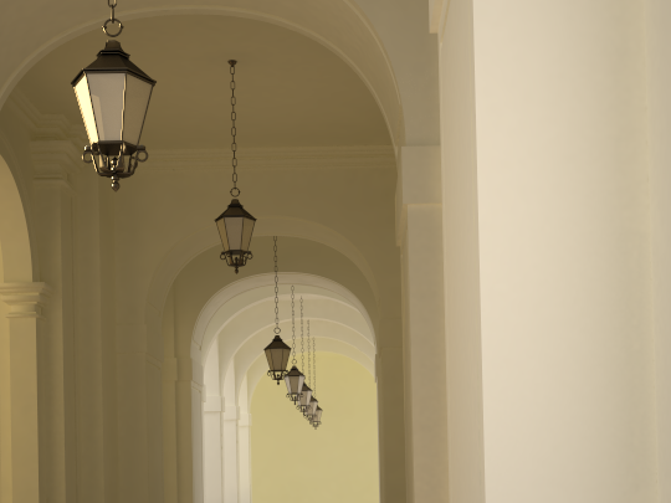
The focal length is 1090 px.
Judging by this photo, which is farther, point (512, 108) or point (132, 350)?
point (132, 350)

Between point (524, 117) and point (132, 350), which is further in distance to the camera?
point (132, 350)

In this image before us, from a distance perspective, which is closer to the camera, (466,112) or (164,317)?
(466,112)

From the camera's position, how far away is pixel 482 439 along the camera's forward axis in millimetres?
3440

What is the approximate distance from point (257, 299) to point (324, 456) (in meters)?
17.3

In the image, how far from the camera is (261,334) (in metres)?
34.1

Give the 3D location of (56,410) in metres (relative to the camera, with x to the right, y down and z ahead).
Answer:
(-3.76, 2.13, 14.66)

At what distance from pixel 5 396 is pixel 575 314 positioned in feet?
41.0

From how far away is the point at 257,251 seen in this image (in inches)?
845

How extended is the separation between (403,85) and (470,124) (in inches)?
184

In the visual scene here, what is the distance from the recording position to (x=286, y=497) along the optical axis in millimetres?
42092

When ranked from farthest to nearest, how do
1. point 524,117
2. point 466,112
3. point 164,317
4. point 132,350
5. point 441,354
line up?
1. point 164,317
2. point 132,350
3. point 441,354
4. point 466,112
5. point 524,117

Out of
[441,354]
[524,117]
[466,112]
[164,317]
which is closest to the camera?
[524,117]

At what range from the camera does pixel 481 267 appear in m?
3.52

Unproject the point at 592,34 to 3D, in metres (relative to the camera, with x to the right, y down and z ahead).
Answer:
(0.83, -0.69, 3.67)

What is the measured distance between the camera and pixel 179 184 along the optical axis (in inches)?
673

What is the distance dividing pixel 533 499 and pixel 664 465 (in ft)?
1.37

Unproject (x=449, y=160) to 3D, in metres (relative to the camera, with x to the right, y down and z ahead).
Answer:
(0.47, -0.36, 4.63)

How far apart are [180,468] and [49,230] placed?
7.06m

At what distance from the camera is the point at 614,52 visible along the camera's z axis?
366 centimetres

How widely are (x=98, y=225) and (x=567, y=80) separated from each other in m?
13.0

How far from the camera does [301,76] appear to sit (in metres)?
14.2

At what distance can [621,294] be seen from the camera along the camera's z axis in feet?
11.5
